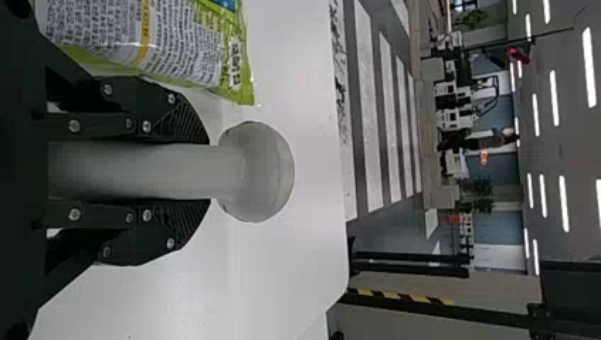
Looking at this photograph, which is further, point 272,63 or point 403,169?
point 403,169

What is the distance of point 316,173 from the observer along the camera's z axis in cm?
50.0

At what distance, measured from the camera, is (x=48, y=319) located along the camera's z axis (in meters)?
0.19

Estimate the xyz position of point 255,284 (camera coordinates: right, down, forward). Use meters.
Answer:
(-0.057, 0.133, 0.352)

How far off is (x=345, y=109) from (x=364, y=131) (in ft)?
1.75

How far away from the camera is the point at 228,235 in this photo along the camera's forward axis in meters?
0.32

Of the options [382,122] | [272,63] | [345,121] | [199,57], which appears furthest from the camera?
[382,122]

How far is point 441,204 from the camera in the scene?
610.3 centimetres

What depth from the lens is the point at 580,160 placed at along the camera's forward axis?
5.62 metres

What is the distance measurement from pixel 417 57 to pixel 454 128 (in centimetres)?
345.2

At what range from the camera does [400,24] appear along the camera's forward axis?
5.31m

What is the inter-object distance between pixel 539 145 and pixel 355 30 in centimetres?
848.6

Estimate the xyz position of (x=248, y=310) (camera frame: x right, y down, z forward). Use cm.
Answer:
(-6.3, 15.8, 34.0)

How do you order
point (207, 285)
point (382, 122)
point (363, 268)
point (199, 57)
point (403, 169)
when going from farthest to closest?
1. point (403, 169)
2. point (382, 122)
3. point (363, 268)
4. point (207, 285)
5. point (199, 57)

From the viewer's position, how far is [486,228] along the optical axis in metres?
12.90

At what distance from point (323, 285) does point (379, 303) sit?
3.276 ft

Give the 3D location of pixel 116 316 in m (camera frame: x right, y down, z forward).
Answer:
(-0.135, 0.106, 0.218)

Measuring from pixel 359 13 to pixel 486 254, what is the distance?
1297.0cm

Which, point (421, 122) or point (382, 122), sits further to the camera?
point (421, 122)

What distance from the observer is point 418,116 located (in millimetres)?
6240

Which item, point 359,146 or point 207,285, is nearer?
point 207,285

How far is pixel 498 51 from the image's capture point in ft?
18.11

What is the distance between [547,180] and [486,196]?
467.4 cm
